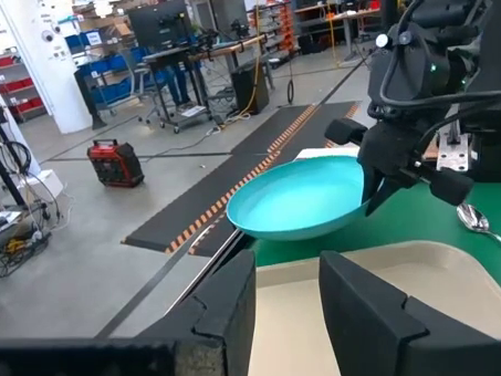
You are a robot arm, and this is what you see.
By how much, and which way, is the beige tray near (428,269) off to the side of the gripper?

right by 20.8 centimetres

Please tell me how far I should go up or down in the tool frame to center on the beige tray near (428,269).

down by 18.0 centimetres

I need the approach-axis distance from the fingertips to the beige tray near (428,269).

around 30.3 centimetres

